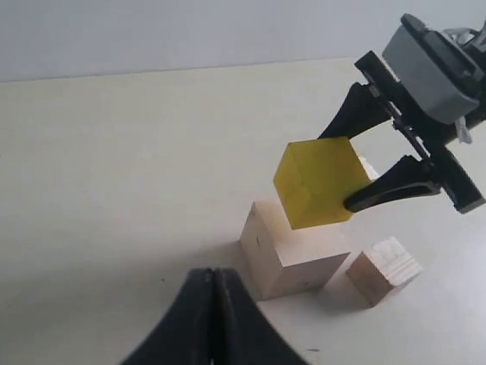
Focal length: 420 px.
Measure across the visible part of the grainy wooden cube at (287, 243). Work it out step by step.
Actual size ≈ 10.7 cm
Edge pixels: (245, 253), (338, 232)
Size in pixels = √((338 - 245)² + (253 - 232)²) = 95 px
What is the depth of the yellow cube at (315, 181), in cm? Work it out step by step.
Actual size ≈ 8.0 cm
Edge pixels: (276, 188), (365, 174)
Size in pixels = √((365 - 276)² + (188 - 174)²) = 90 px
Distance = focal length × actual size / size in pixels = 420 × 8.0 / 90 = 37.3 cm
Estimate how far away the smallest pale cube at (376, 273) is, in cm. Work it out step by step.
Actual size ≈ 6.9 cm
Edge pixels: (357, 290), (405, 250)
Size in pixels = √((405 - 357)² + (290 - 250)²) = 62 px
Distance = focal length × actual size / size in pixels = 420 × 6.9 / 62 = 46.7 cm
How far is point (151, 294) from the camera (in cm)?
44.8
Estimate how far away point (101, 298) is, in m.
0.438
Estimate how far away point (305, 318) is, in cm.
45.7
